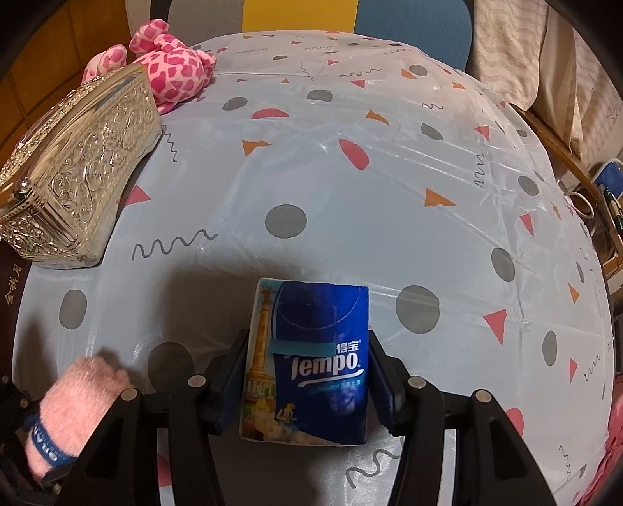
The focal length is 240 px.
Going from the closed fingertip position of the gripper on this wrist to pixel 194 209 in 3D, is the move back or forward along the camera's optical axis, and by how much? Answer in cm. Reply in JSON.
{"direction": "forward", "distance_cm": 2.1}

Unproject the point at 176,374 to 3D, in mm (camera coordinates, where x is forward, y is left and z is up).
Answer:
(103, 68, -54)

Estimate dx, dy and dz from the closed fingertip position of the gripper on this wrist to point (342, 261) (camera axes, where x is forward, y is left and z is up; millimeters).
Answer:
(9, -20, 43)

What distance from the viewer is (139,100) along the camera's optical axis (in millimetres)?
127

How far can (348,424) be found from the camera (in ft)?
0.250

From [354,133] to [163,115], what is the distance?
0.234 metres

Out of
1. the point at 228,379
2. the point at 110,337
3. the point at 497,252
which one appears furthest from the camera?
the point at 497,252

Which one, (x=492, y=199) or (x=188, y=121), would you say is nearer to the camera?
(x=492, y=199)

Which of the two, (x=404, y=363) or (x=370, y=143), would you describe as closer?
(x=404, y=363)

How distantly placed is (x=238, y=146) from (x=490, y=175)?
25.7cm

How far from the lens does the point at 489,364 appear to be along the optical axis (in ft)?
0.363

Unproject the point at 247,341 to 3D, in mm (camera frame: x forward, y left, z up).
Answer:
(97, 25, -30)

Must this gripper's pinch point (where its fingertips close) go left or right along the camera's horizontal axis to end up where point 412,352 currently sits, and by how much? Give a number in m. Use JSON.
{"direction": "right", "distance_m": 0.057}

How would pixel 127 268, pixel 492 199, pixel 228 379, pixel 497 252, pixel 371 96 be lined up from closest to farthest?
pixel 228 379 → pixel 127 268 → pixel 497 252 → pixel 492 199 → pixel 371 96

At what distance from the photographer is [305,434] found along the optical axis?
7.5cm

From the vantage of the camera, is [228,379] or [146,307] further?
[146,307]

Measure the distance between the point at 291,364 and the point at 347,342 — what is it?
24 millimetres

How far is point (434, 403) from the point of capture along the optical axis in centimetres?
6.2

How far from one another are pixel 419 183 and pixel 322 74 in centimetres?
25.0

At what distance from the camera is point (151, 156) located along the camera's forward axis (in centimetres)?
17.6

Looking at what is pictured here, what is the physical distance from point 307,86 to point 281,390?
32.8 centimetres

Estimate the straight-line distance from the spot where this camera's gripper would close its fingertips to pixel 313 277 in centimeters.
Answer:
3.4

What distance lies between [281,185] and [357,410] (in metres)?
0.146

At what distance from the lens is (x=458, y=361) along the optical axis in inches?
4.43

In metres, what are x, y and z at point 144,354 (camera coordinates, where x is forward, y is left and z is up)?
(0.106, 0.090, -0.046)

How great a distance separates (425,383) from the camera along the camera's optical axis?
7.3 centimetres

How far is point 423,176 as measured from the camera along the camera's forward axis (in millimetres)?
176
